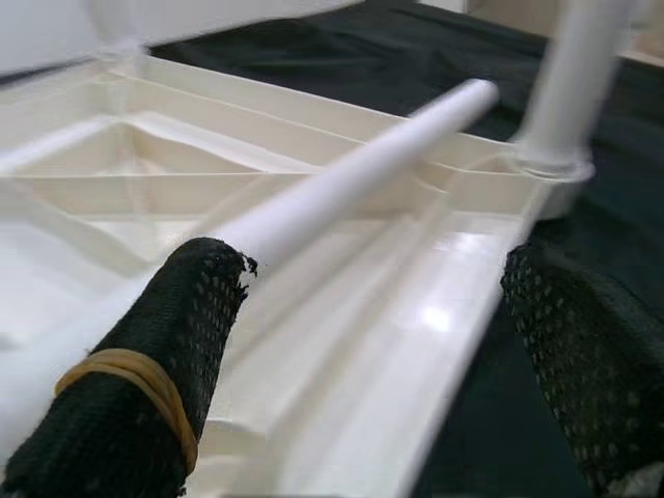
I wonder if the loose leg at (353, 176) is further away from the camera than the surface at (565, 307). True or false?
true
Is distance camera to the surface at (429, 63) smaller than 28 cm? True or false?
false
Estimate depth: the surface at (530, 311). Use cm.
around 8.8 cm
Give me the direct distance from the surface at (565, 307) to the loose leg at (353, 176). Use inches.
around 5.3 in
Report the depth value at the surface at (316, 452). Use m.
around 0.148 m
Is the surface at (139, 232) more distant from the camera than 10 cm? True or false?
true
